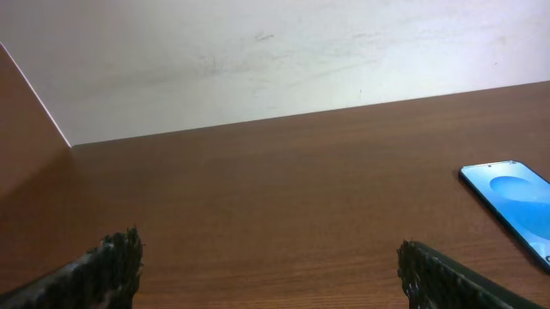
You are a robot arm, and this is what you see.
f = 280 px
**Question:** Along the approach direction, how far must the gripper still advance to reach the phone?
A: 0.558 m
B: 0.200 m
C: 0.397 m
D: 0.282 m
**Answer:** B

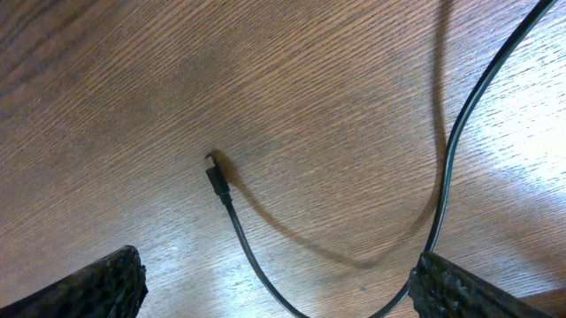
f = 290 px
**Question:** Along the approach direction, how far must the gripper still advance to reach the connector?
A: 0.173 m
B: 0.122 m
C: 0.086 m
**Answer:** C

